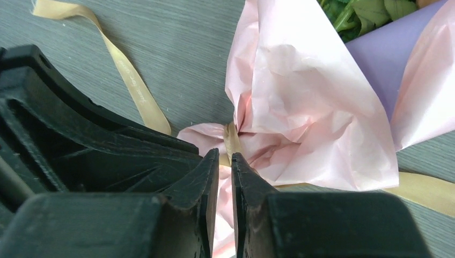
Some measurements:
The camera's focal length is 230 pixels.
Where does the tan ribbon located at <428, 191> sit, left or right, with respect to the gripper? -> right
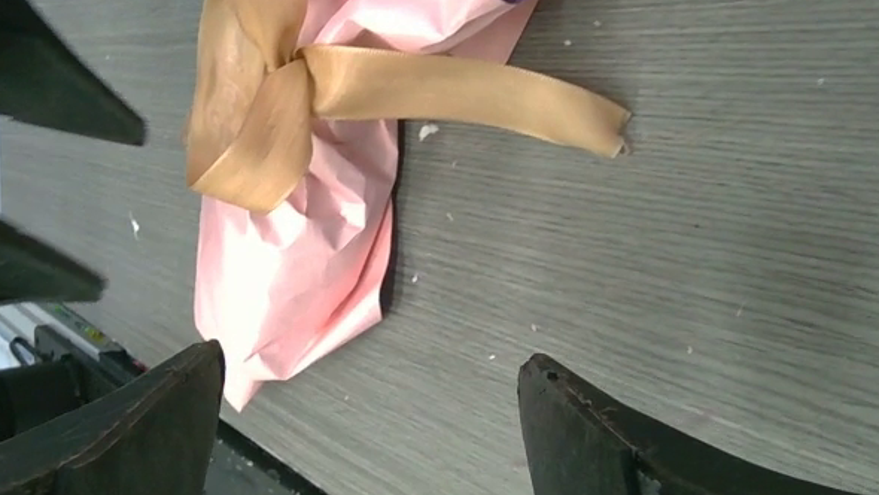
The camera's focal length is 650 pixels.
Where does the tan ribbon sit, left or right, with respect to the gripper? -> left
